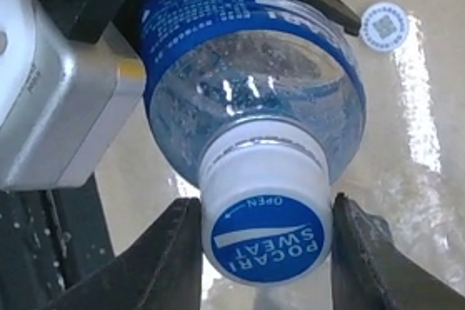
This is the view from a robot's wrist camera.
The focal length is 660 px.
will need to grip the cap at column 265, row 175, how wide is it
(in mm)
27mm.
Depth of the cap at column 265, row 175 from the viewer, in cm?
13.7cm.
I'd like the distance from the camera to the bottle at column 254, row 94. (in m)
0.166m.
